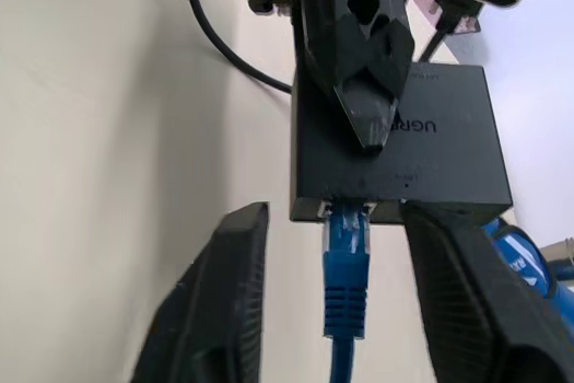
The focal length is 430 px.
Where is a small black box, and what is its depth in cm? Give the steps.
Location: (441, 162)
Endpoints: (292, 143), (499, 143)
Size in the image = 499 - 292 = 207 px
Real size ≈ 5.6 cm
Depth = focal length * real size / size in the image = 430 * 5.6 / 207 = 11.6 cm
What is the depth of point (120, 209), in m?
0.173
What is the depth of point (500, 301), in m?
0.061
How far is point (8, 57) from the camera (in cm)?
16.2
